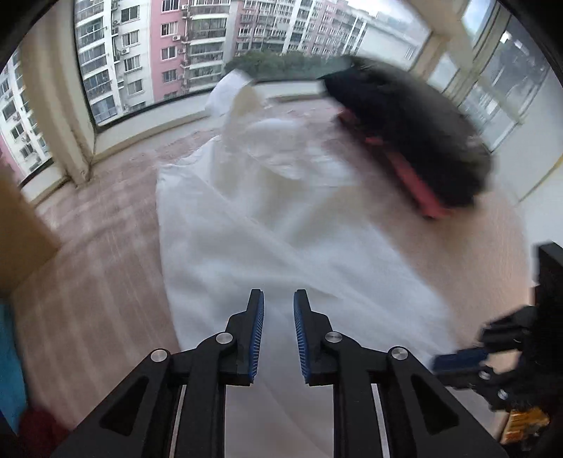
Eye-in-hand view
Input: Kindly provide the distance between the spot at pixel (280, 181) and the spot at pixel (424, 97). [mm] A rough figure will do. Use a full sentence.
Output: The spot at pixel (424, 97) lies at a distance from the spot at pixel (280, 181) of about 222 mm.
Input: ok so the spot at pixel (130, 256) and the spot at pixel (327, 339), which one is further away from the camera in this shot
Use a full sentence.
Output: Comparing the spot at pixel (130, 256) with the spot at pixel (327, 339), the object at greater depth is the spot at pixel (130, 256).
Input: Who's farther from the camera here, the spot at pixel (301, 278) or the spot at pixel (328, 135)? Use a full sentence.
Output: Of the spot at pixel (301, 278) and the spot at pixel (328, 135), the camera is farther from the spot at pixel (328, 135).
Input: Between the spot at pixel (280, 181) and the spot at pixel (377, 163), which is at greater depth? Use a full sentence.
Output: Checking the spot at pixel (280, 181) against the spot at pixel (377, 163), the farther from the camera turns out to be the spot at pixel (377, 163).
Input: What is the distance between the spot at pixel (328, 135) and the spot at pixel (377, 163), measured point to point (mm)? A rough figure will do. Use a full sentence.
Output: The estimated distance from the spot at pixel (377, 163) to the spot at pixel (328, 135) is 84 mm.
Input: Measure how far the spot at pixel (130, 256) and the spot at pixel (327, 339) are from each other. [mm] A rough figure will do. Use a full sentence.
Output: In the real scene, the spot at pixel (130, 256) and the spot at pixel (327, 339) are separated by 169 mm, point to point.
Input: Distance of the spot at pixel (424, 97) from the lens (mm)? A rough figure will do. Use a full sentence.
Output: The distance from the camera to the spot at pixel (424, 97) is 184 mm.
